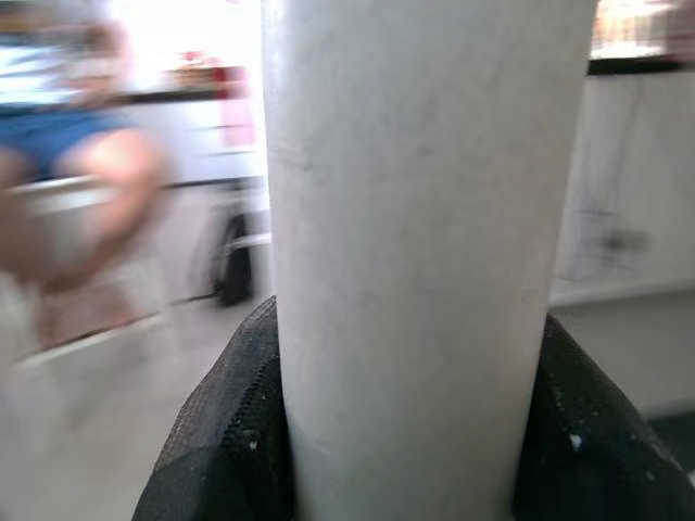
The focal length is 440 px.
Operator: Between the leg located at x=418, y=250 and the spot at x=465, y=23, what's the distance in cm?
Robot: 2.6 cm
Operator: What's the depth to the leg located at x=418, y=250 in cm?
Robot: 5.3 cm
Operator: What distance is the spot at x=436, y=32 from the camera at in cm?
Robot: 5.0 cm
Operator: Does the gap between the lens and the spot at x=545, y=414 exceed 8 cm? (Y/N)
Robot: N
Operator: Range to the spot at x=545, y=70 in cm?
Robot: 5.4 cm
Operator: Quick one: depth of the spot at x=517, y=325 in cm?
Robot: 5.5 cm
